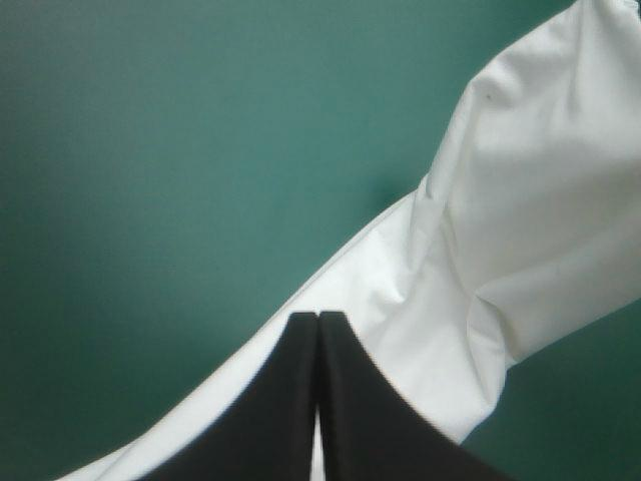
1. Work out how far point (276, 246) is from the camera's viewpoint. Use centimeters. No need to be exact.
Roughly 34 centimeters
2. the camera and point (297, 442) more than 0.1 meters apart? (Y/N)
N
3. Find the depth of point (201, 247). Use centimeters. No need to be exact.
Roughly 33 centimeters
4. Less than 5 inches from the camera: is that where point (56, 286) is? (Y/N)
N
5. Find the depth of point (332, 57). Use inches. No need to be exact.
Roughly 15 inches
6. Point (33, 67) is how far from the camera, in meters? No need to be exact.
Roughly 0.33 meters
